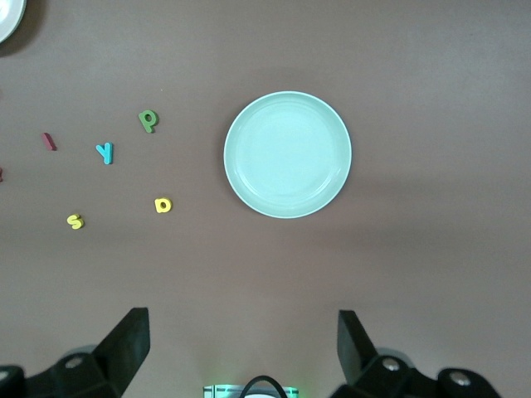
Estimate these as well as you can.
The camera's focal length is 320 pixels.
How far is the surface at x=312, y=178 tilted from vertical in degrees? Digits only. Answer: 87
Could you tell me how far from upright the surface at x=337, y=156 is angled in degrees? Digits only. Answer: 55
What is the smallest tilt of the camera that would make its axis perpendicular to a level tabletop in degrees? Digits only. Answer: 17
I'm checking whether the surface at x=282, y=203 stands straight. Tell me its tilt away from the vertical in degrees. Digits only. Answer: 66
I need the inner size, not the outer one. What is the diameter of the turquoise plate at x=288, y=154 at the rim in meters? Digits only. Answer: 0.187
